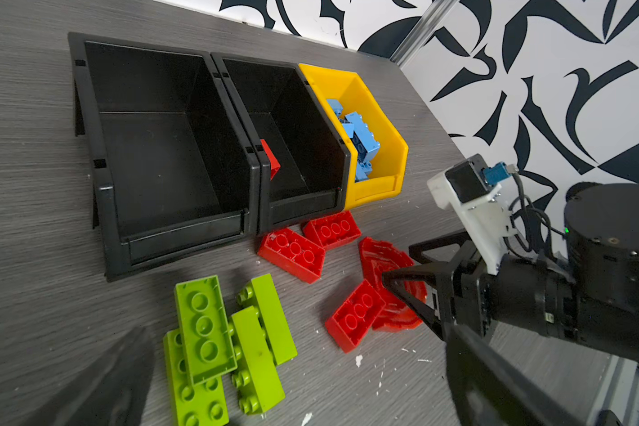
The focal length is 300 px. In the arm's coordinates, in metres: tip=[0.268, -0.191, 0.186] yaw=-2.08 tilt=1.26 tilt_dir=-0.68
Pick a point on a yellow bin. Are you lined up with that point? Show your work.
Yellow bin: at (334, 85)
Spot straight below the gripper: (181, 414)
Gap right in the image ≈ 0.124 m
Gap up in the image ≈ 0.375 m
Image right, in the arm's axes = (cos(yaw), sin(yaw)) = (cos(-2.08), sin(-2.08)) = (-0.487, -0.873)
Image up, in the arm's axes = (-sin(yaw), cos(yaw)) = (0.873, -0.487)
Move = gap right × image right + gap up × image up = 0.124 × (-0.487, -0.873) + 0.375 × (0.873, -0.487) = (0.267, -0.291) m
New position = tip + move = (0.268, -0.191) + (0.267, -0.291) = (0.535, -0.482) m
Distance to move = √(0.267² + (-0.291)²) = 0.395 m
Lined up (within 0.02 m)? 0.395 ≥ 0.02, so no
